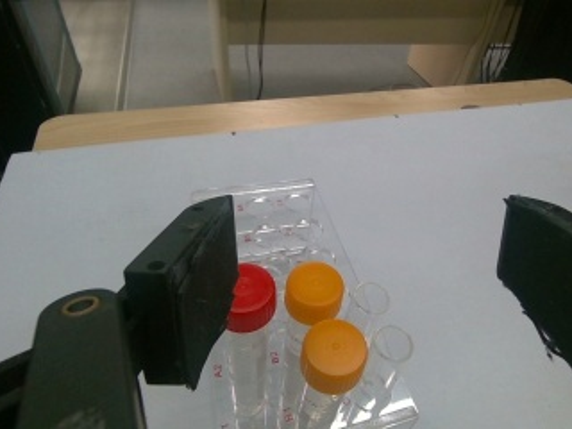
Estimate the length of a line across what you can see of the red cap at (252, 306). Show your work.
Actual size ~ 2.0 cm
Opposite edges: (248, 330), (260, 269)
Apparent size = sqrt((260 - 248)**2 + (330 - 269)**2) = 62 px
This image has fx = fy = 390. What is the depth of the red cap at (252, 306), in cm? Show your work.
Depth = focal length * actual size / apparent size = 390 * 2.0 / 62 = 12.6 cm
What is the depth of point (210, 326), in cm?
7.9
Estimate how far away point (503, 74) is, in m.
1.532
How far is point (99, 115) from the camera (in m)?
0.450
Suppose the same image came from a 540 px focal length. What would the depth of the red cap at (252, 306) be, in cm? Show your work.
Depth = focal length * actual size / apparent size = 540 * 2.0 / 62 = 17.4 cm
